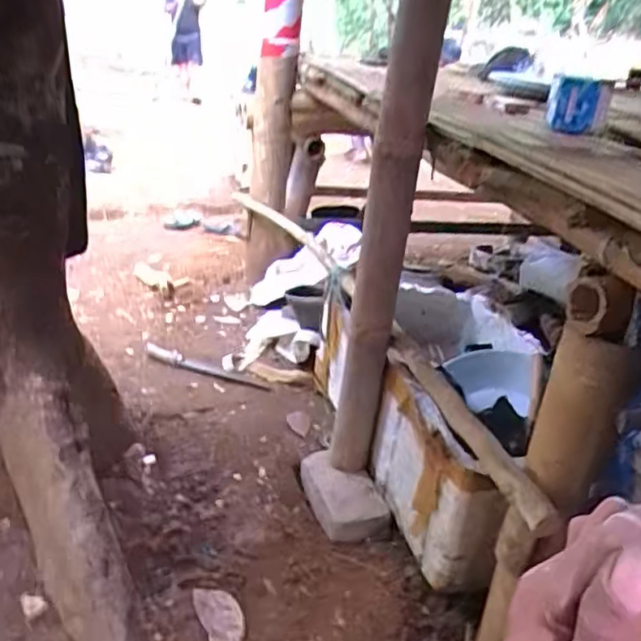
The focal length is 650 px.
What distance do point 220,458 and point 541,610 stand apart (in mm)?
1134

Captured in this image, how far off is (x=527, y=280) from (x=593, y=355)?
1.457 m

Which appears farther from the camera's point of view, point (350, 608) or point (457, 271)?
point (457, 271)

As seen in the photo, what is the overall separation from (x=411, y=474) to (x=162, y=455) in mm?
499

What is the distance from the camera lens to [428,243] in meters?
2.412

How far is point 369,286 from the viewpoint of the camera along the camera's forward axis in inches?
45.25

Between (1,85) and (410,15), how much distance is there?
0.558 metres

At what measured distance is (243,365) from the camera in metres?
1.643

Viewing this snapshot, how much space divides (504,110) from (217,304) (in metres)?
1.015

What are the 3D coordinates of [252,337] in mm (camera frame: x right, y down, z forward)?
(-182, 47, 1744)

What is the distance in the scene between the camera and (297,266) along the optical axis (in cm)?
179.6

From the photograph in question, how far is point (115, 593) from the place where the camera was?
2.790ft

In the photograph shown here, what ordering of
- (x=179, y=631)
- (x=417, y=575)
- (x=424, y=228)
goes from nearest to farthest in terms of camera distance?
(x=179, y=631)
(x=417, y=575)
(x=424, y=228)

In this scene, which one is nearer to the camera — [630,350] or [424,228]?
[630,350]

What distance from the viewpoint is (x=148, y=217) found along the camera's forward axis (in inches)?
109.38

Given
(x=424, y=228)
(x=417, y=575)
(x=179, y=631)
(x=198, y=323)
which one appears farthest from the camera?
(x=424, y=228)

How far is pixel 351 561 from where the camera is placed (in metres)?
1.067

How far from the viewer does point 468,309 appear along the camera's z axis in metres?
1.597

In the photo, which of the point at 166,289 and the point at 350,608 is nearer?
the point at 350,608

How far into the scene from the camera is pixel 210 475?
121.9 cm

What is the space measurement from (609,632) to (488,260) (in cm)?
244.3

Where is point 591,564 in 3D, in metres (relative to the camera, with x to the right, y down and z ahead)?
(0.090, 0.081, 0.217)

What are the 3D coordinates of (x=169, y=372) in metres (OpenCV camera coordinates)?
(-0.369, 0.126, 1.594)
